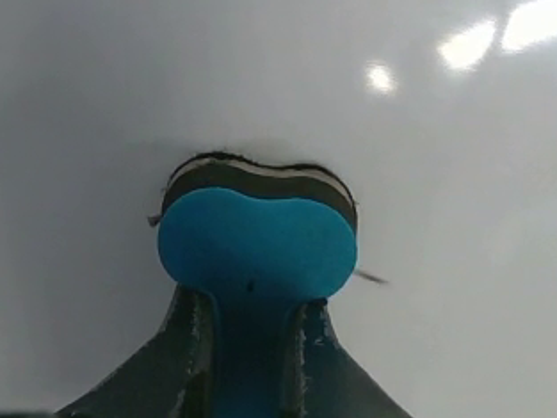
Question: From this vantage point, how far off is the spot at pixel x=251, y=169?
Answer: 133 mm.

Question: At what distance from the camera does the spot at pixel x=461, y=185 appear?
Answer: 145 mm.

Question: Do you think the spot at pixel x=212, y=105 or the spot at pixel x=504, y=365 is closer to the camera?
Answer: The spot at pixel x=212, y=105.

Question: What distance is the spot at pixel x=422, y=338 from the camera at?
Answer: 162 mm.

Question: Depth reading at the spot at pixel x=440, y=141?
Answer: 140 mm.

